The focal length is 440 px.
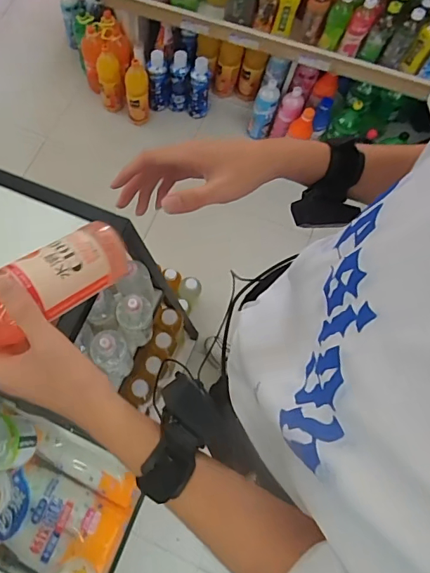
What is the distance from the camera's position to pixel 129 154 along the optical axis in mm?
1851

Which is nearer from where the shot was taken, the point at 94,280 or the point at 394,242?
the point at 394,242

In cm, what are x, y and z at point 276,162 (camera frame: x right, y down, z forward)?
(5.4, -12.7, 43.2)

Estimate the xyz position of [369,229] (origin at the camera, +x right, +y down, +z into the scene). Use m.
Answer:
(0.109, -0.047, 0.345)

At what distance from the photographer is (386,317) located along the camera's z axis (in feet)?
0.922

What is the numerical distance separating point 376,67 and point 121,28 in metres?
0.920

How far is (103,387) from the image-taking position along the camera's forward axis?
13.78 inches

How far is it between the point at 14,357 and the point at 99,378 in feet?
0.232

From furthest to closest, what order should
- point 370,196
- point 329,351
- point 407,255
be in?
1. point 370,196
2. point 329,351
3. point 407,255

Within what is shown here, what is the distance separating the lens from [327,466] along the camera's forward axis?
28.2 centimetres

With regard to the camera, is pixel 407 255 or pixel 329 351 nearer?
pixel 407 255

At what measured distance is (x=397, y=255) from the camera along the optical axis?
0.294m

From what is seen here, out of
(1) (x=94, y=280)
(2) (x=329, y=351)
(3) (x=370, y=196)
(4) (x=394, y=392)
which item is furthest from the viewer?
(3) (x=370, y=196)

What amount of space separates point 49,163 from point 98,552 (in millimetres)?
1465

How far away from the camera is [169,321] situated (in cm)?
106.6

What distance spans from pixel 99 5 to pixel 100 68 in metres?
0.322

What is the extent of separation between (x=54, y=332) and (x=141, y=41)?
1.547 m

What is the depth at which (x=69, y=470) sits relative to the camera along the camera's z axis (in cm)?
79.9

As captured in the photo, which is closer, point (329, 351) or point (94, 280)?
point (329, 351)

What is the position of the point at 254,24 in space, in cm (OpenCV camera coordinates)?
(11.4, -86.2, 136.9)

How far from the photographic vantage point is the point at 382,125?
173.0 cm

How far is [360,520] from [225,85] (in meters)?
1.785

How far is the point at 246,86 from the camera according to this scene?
1.728 meters
